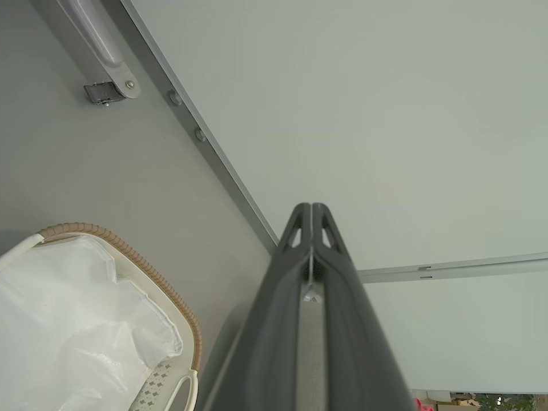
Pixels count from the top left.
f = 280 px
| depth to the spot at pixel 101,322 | 41.7 cm |
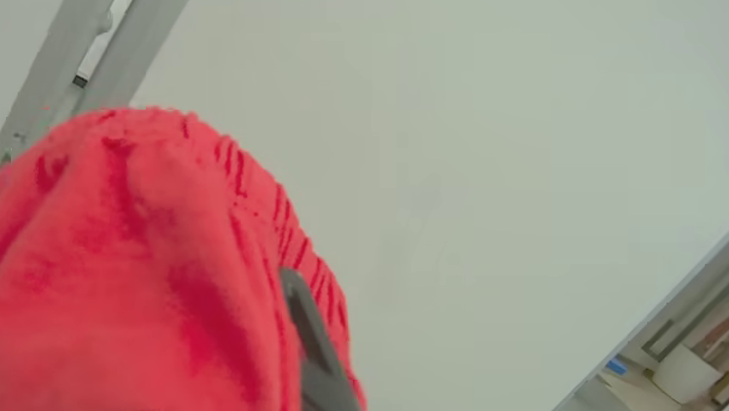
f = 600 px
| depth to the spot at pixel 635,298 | 103.6 cm |
